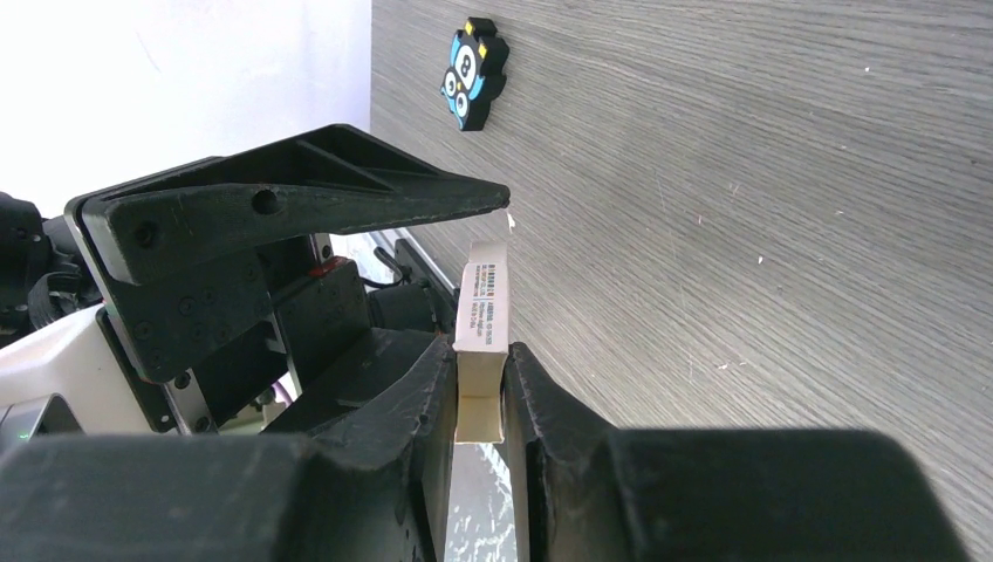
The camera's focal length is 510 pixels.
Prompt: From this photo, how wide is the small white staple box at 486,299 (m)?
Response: ~0.014 m

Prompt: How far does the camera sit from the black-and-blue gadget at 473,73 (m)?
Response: ~0.355 m

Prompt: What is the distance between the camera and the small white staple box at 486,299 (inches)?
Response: ~5.8 in

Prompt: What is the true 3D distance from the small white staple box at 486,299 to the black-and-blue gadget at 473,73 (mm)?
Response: ~259 mm

